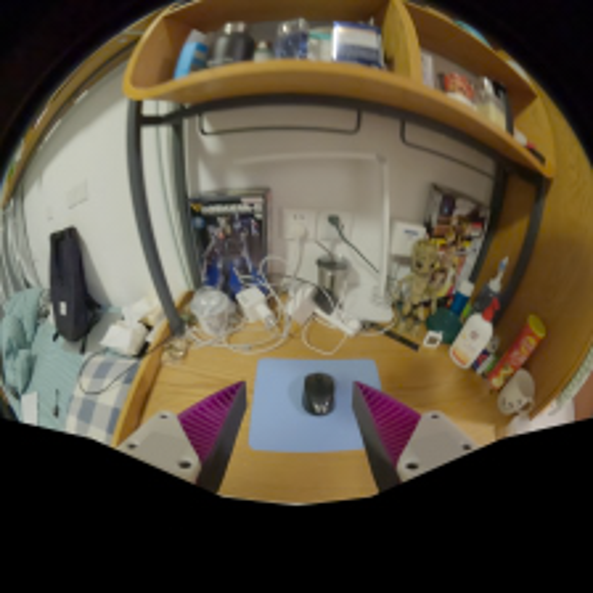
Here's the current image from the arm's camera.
Does the gap between the lens and the spot at (297, 358) exceed 23 cm? -> Yep
Estimate depth: the spot at (393, 128). I need it in cm. -> 40.8 cm
What's the camera's distance to the spot at (101, 300) (cm)? -> 80.9 cm
